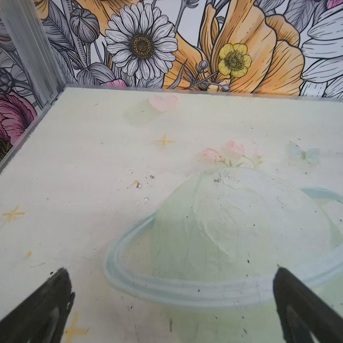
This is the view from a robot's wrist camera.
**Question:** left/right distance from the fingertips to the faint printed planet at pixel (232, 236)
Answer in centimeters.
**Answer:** 6.5 to the right

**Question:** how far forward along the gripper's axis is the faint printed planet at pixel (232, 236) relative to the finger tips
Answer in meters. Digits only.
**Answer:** 0.103

